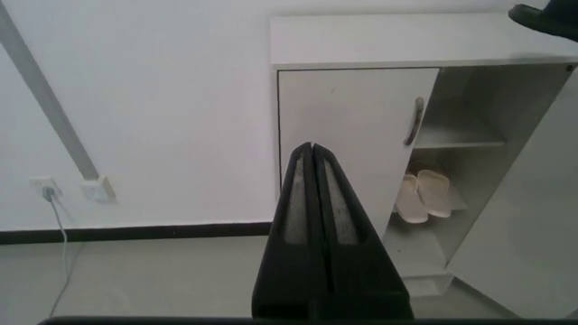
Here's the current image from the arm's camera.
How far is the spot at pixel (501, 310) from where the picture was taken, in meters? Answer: 0.90 meters
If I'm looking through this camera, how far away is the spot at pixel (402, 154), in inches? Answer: 21 inches
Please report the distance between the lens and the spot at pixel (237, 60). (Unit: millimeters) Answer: 675 millimeters
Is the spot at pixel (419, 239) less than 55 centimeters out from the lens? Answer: No
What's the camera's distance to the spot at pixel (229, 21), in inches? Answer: 25 inches
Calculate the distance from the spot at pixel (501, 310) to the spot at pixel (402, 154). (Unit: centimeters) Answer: 74 centimeters
